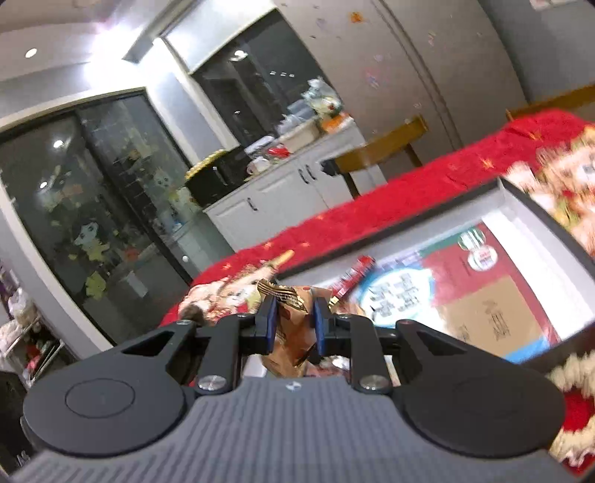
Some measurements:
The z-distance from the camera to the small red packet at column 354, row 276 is 0.30 metres.
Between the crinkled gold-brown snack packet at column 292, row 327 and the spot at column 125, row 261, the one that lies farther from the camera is the spot at column 125, row 261.
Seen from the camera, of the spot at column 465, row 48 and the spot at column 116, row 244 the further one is the spot at column 116, row 244.
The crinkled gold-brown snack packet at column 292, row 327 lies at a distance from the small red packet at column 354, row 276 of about 0.19 metres.
